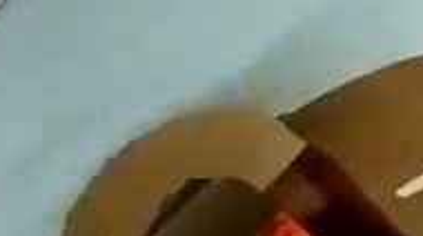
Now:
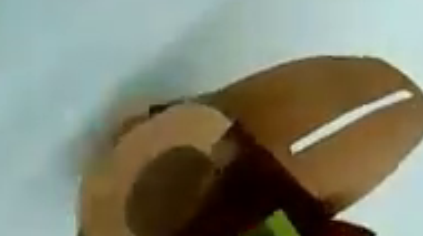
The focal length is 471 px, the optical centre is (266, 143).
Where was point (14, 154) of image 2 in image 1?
[46, 173]
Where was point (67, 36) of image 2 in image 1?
[128, 42]
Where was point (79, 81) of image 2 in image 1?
[135, 96]
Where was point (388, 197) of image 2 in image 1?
out of view
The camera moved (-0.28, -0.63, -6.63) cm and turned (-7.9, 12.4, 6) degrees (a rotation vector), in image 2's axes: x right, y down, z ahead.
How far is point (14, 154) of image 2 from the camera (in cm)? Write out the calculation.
Same point in image 1: (46, 173)
Lens distortion: too large to triangulate
Depth: about 26.5 cm
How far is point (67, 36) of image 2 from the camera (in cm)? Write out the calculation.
Same point in image 1: (128, 42)
Lens distortion: too large to triangulate
Depth: about 27.3 cm
